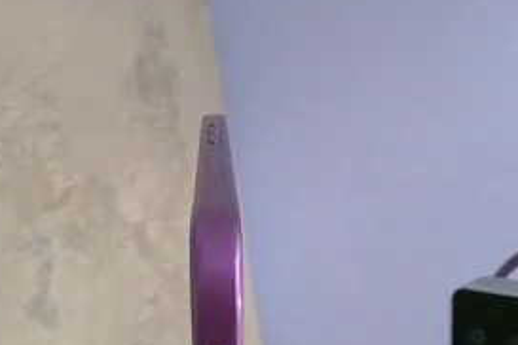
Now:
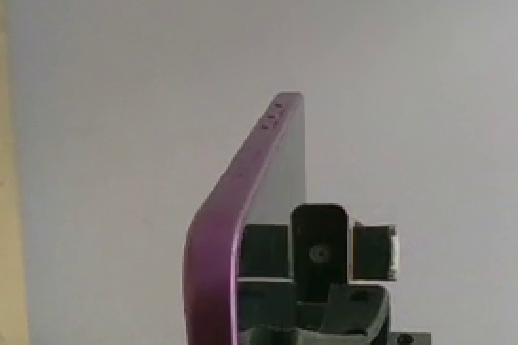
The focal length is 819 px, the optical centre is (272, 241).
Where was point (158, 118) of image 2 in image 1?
[366, 77]
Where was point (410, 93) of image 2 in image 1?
out of view
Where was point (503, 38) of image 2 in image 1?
out of view
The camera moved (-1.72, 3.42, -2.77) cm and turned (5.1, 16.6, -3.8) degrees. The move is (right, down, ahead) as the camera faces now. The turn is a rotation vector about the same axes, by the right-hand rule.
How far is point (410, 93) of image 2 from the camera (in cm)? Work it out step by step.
Match in image 1: out of view, so can't triangulate
Estimated depth ≈ 80.8 cm
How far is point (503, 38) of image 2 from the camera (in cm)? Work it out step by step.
Match in image 1: out of view, so can't triangulate
Estimated depth ≈ 80.5 cm
